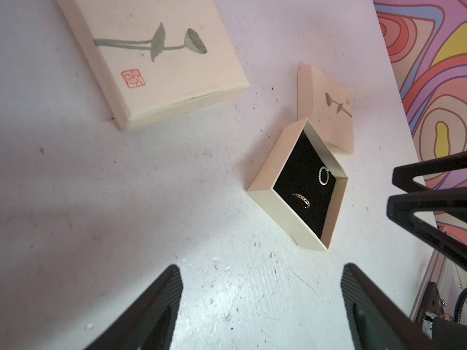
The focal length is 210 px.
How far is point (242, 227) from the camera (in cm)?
17.7
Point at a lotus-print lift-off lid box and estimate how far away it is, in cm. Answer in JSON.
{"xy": [144, 20], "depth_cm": 11.9}
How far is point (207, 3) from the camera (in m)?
0.151
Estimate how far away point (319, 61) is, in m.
0.308
